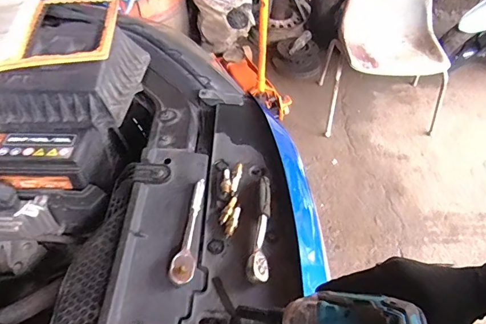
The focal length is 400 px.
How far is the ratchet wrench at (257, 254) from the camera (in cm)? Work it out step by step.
Edges: (261, 175), (258, 282)
Real span across the view ≈ 17.9 cm
Span in pixels = sqrt((261 - 258)^2 + (282 - 175)^2) = 107 px
Distance from the camera = focal length * real span / span in pixels = 400 * 17.9 / 107 = 66.9 cm
